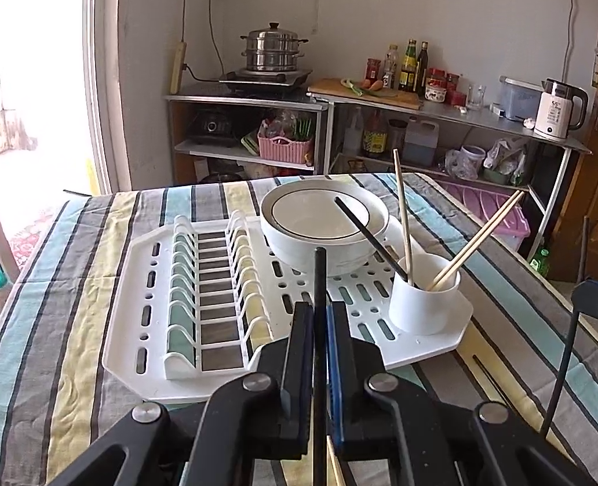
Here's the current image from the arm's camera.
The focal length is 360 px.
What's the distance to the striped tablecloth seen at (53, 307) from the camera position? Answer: The striped tablecloth seen at (53, 307) sits about 358 millimeters away.
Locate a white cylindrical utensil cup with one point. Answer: (422, 297)
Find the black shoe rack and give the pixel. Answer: No black shoe rack in view, so I can't say.
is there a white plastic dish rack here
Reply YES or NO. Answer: YES
